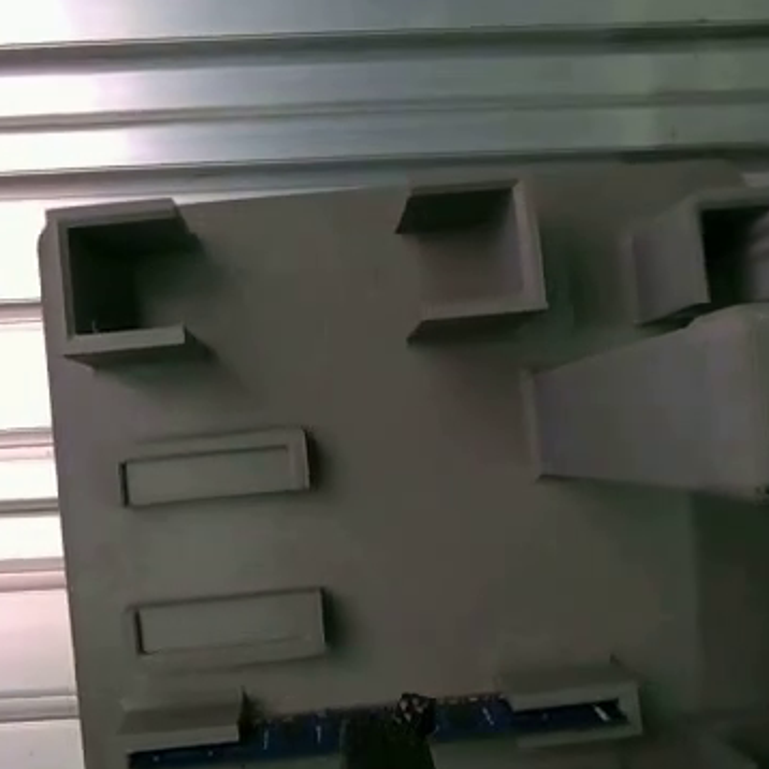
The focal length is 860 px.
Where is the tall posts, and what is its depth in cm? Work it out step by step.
Position in the image: (720, 407)
Endpoints: (717, 309), (733, 495)
Span in the image = sqrt((733 - 717)^2 + (495 - 309)^2) = 187 px
Physical span ≈ 2.7 cm
Distance from the camera = focal length * physical span / span in the image = 860 * 2.7 / 187 = 12.4 cm
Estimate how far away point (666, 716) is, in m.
0.256
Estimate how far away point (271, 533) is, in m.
0.255
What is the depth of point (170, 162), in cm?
26.4
